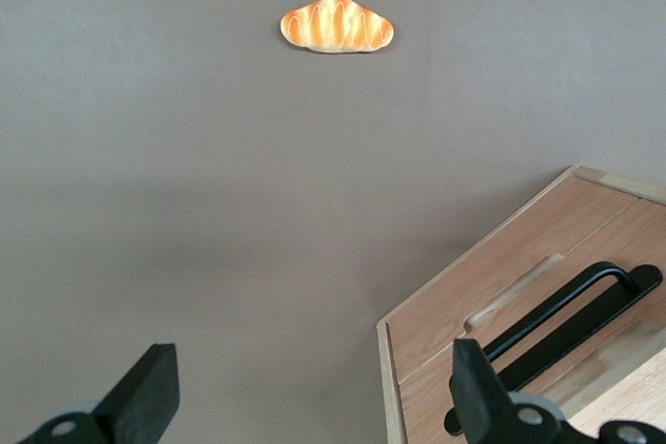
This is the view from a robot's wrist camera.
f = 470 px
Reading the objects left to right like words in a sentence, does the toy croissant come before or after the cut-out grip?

Before

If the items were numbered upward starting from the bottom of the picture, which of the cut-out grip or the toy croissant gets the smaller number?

The cut-out grip

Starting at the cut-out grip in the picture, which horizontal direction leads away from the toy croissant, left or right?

Right

